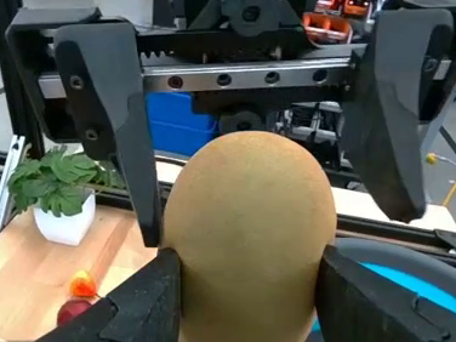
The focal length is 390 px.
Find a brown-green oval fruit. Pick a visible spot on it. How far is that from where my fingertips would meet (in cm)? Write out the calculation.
Where the fingertips would meet: at (244, 262), depth ≈ 10.9 cm
Brown-green oval fruit: at (249, 212), depth ≈ 9.8 cm
Ahead = object depth − fingertip depth = 9.8 − 10.9 = -1.1 cm
Right of the fingertips ≈ 0.0 cm
Down from the fingertips ≈ -1.4 cm
Straight-line distance = √(ahead² + right² + down²) = √((-1.1)² + 0.0² + (-1.4)²) = 1.8 cm
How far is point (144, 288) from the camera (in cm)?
7.8
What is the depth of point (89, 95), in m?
0.150
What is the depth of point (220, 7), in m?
0.156
